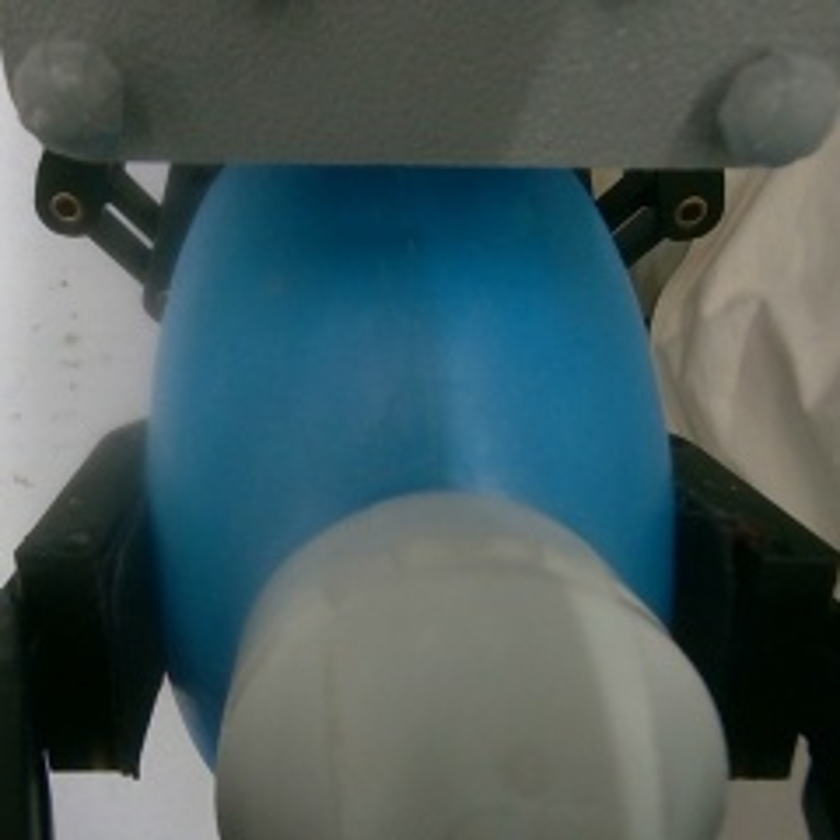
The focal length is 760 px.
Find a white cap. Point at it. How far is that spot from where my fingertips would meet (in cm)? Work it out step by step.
Where the fingertips would meet: at (380, 472), depth ≈ 11.4 cm
White cap: at (470, 705), depth ≈ 5.0 cm
Forward = object depth - fingertip depth = 5.0 - 11.4 = -6.4 cm
Right of the fingertips ≈ 0.1 cm
Down from the fingertips ≈ 1.1 cm
Distance = √(forward² + right² + down²) = √((-6.4)² + 0.1² + 1.1²) = 6.5 cm
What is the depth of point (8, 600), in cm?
7.2
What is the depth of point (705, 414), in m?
0.421
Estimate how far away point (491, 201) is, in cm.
7.8
